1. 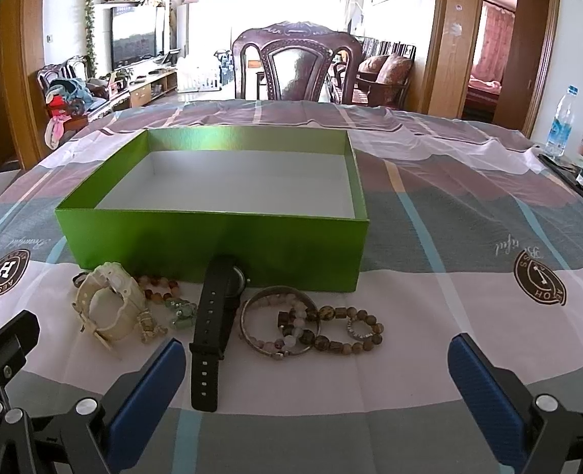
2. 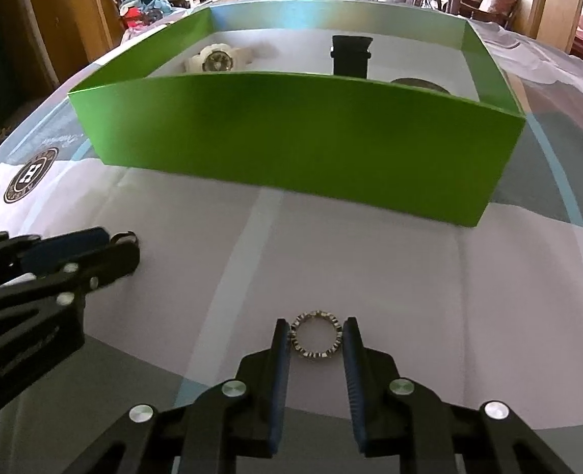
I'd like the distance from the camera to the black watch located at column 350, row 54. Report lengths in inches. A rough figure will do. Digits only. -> 6
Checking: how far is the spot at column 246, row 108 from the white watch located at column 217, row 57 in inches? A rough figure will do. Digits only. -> 7
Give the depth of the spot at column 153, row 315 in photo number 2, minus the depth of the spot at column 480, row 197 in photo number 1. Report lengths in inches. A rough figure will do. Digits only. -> -10
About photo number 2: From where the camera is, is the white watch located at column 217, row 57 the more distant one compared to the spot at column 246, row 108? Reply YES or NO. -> YES
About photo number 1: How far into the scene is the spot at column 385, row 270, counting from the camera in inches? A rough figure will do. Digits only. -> 11
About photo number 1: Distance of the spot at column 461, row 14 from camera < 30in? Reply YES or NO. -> NO
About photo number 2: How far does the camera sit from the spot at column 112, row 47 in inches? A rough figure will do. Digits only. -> 92
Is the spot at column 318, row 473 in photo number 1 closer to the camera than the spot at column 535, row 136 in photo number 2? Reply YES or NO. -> YES
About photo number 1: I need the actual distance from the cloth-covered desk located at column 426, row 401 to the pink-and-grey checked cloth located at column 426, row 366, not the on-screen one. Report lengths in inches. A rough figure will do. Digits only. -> 1
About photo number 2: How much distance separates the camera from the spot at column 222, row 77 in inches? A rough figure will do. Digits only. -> 5
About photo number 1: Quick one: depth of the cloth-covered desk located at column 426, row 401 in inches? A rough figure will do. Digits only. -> 7
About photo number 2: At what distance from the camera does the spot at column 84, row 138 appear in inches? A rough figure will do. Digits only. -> 10
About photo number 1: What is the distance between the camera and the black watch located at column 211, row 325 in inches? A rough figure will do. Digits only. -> 8
